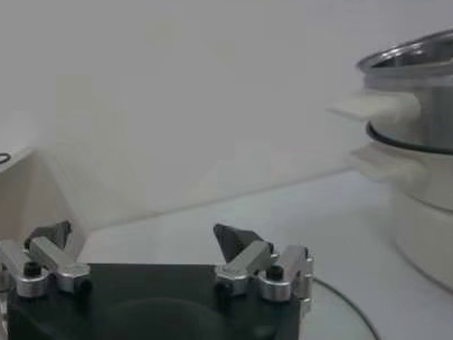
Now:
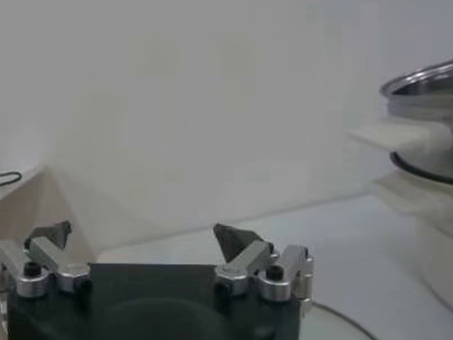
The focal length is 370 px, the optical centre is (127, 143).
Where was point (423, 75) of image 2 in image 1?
[398, 51]
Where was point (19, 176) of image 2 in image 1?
[8, 157]
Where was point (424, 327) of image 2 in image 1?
[394, 288]
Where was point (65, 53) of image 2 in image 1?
[52, 35]
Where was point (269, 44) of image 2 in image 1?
[253, 24]
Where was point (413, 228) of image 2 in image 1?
[390, 201]
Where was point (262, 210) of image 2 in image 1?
[248, 188]
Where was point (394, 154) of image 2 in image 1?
[369, 126]
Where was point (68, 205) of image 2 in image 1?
[58, 185]
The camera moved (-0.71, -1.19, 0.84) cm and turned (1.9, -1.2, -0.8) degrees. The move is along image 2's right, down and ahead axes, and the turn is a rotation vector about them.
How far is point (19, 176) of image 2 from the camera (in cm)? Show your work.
Same point in image 1: (8, 157)
Lens distortion: small
Corrected for the turn = (8, 157) rotated by (-1.9, 1.2, 0.8) degrees = (16, 168)
Parallax in y = 168 − 176 = -8 px, too small to triangulate
Estimated depth ≈ 57.0 cm
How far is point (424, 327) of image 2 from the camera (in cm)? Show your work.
Same point in image 1: (394, 288)
Lens distortion: small
Corrected for the turn = (394, 288) rotated by (-1.9, 1.2, 0.8) degrees = (408, 309)
Parallax in y = 309 − 327 = -18 px
Pixels from centre = 309 − 143 = 166 px
Depth = (focal length × move down − pixels from centre × move ahead) ÷ parallax = (370 × (-1.19) − 166 × 0.84) ÷ (-18) = (-440.3 − 139.44) ÷ (-18) = -579.74 ÷ (-18) = 32.2 cm
